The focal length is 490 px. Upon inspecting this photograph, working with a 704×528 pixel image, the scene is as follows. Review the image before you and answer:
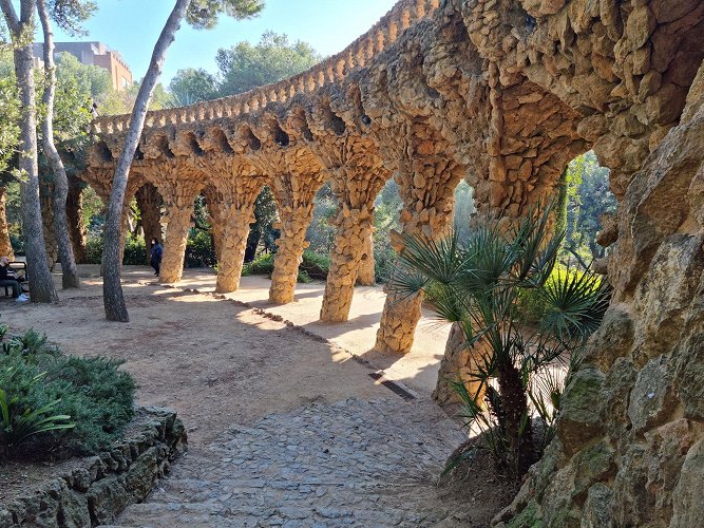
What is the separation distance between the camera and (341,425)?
5.71 m

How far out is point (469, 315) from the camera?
12.7ft

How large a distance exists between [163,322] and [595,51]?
991cm

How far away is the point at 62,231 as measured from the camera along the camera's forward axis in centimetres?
1331

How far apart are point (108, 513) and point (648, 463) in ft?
10.6

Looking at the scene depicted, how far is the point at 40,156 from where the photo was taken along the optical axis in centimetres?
1535

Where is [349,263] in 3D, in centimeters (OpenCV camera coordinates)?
(-5, -1, 1080)

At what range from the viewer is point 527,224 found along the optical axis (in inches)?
134

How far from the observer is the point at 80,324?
1032 centimetres

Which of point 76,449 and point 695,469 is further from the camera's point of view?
point 76,449

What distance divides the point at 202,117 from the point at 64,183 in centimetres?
429

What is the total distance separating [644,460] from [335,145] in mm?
9345

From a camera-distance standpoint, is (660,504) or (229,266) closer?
(660,504)

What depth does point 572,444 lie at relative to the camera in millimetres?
2306

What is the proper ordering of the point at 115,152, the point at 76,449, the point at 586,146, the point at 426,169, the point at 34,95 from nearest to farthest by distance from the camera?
the point at 76,449 → the point at 586,146 → the point at 426,169 → the point at 34,95 → the point at 115,152

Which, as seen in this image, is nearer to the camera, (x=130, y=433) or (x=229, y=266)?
(x=130, y=433)

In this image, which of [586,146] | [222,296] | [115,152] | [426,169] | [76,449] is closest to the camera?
[76,449]

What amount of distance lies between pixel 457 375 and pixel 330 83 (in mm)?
6363

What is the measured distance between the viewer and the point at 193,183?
16654mm

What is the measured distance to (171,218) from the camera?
16.4 m

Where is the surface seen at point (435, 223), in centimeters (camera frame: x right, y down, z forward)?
(140, -69, 825)

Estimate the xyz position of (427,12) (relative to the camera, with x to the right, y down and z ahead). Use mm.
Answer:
(1076, -3569, 6937)

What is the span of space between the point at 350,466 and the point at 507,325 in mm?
2056
